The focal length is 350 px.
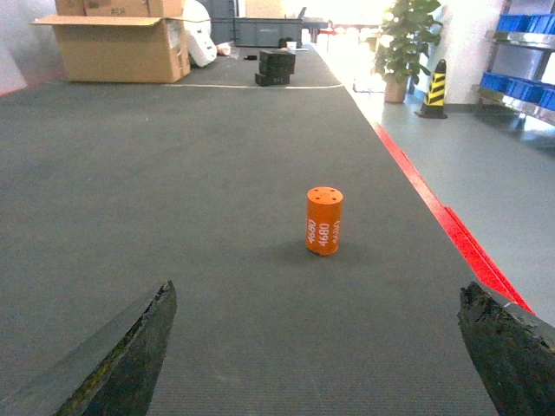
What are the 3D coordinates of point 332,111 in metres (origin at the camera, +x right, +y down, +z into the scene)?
(0.163, -0.342, 1.129)

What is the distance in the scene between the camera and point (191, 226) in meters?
0.527

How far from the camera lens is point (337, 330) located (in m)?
0.357

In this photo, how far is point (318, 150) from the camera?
0.826 m

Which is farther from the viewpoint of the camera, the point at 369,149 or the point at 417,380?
the point at 369,149

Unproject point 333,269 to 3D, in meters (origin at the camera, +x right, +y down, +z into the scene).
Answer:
(0.064, 0.066, 0.440)

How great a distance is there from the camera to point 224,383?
1.010ft

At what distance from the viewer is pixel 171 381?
0.308m

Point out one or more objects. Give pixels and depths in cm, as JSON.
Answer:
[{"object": "upright orange cap", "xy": [325, 221], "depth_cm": 43.8}]

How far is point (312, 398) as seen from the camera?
0.296 meters

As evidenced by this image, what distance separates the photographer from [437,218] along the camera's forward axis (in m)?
0.556

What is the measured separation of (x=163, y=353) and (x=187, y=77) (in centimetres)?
176.7

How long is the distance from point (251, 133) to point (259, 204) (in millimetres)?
392

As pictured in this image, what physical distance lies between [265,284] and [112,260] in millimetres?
207

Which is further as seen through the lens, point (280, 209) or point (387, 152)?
point (387, 152)

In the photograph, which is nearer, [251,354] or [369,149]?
[251,354]

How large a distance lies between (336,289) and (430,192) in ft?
1.089

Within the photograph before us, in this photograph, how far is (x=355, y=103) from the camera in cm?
122.8
